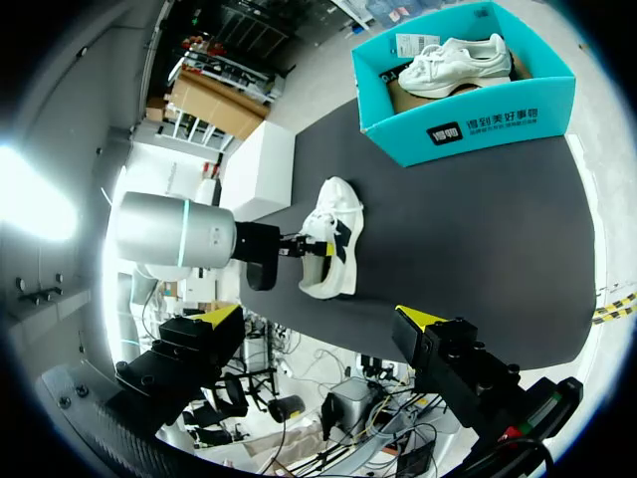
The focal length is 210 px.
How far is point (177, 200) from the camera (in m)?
0.244
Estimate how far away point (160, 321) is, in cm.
135.2
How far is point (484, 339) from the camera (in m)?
0.247
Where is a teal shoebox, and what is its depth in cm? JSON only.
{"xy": [483, 121], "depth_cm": 22.0}
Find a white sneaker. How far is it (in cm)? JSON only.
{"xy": [334, 223], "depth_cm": 45.7}
